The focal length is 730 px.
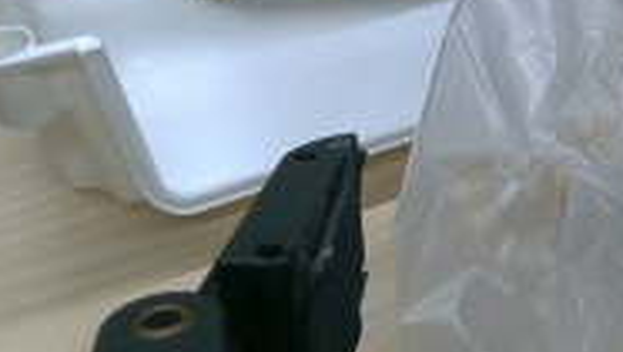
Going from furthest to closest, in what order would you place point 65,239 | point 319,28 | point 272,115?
point 319,28, point 272,115, point 65,239

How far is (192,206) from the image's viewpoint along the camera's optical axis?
0.250 meters

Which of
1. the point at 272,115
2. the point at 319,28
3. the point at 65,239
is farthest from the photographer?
the point at 319,28

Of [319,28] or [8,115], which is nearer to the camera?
[8,115]

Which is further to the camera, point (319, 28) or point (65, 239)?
point (319, 28)

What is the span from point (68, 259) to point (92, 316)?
0.026 m

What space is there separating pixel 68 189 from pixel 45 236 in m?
0.022

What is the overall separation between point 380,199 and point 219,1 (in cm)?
15.1

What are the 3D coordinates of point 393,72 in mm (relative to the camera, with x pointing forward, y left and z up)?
(322, -37, 46)

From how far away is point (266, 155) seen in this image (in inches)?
11.56

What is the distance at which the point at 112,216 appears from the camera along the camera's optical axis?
0.280 m

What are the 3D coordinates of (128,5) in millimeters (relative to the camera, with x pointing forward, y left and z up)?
(369, 85, 82)

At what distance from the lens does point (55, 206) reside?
0.936 feet

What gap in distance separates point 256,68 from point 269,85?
0.042 feet

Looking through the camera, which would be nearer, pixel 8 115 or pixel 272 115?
pixel 8 115

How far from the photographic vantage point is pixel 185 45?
0.344 meters

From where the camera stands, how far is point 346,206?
0.304ft

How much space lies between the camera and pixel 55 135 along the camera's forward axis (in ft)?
0.841

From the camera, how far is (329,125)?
0.302 metres

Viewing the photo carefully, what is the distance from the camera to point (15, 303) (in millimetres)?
258

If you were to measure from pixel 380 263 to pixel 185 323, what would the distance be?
18.7 centimetres

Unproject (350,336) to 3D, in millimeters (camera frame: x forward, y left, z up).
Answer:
(94, -5, -20)

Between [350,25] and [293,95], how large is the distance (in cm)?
5.5
